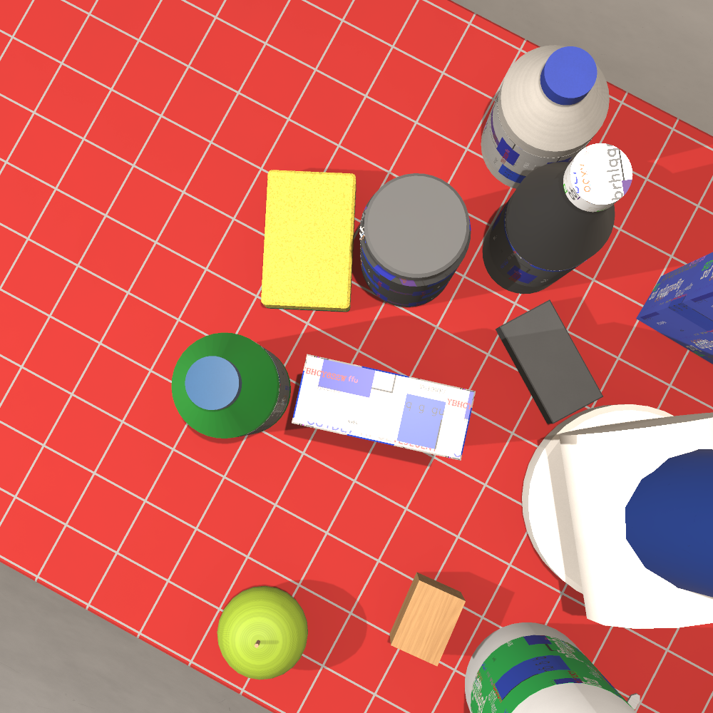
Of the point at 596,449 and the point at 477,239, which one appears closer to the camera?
the point at 596,449

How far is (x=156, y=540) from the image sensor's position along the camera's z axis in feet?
2.28

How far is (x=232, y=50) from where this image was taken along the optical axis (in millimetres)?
714

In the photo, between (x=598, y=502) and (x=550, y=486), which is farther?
(x=550, y=486)

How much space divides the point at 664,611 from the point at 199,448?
330mm

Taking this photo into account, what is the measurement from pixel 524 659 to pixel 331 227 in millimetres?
309

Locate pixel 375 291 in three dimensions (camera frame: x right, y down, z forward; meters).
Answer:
(0.013, -0.045, 0.683)

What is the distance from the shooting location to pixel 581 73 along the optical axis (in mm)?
557

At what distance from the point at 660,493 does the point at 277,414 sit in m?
0.25

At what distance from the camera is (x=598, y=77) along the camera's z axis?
1.945ft

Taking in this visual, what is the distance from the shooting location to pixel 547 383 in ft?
2.21

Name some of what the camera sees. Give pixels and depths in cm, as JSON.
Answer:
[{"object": "bottle", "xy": [544, 112], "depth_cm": 58.1}, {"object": "block", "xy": [426, 619], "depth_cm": 65.6}]

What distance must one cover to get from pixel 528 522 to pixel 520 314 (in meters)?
0.15

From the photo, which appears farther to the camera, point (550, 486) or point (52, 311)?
point (52, 311)

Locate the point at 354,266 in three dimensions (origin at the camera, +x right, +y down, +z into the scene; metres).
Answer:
(-0.001, -0.065, 0.704)

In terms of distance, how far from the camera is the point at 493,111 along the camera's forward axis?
2.109 feet

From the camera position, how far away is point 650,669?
27.01 inches

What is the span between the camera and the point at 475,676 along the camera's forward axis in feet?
2.13
